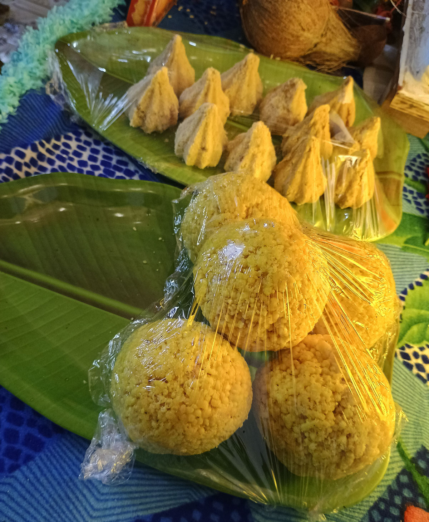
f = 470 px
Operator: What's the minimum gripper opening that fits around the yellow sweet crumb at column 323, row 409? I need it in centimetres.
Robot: 6.7 centimetres
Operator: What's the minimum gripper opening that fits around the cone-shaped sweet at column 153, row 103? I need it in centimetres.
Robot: 3.7 centimetres
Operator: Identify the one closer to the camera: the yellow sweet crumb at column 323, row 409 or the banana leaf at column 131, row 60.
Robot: The yellow sweet crumb
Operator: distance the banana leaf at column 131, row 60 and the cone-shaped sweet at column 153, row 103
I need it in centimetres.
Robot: 6.9 centimetres
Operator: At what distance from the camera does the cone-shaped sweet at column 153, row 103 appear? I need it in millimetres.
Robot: 350 millimetres
